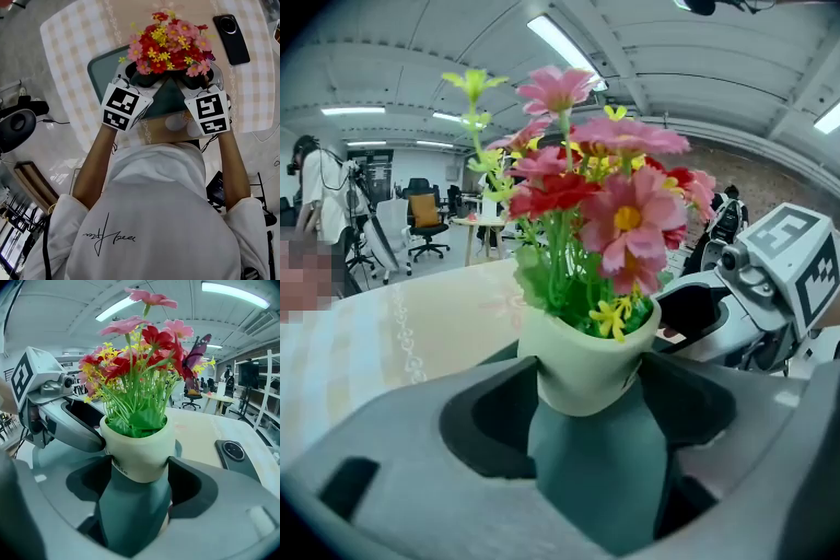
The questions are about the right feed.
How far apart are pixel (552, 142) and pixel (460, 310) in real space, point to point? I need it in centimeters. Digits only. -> 435.2
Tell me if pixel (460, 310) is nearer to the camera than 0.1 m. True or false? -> false
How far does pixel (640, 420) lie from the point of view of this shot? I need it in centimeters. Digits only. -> 10.4
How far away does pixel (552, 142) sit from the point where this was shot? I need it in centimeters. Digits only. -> 317.0
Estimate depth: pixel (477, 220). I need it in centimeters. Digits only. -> 130.1
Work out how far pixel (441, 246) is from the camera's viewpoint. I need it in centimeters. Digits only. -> 254.4
